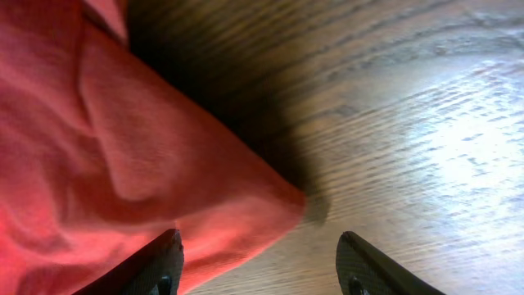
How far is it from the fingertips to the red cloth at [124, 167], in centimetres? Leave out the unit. 5.4
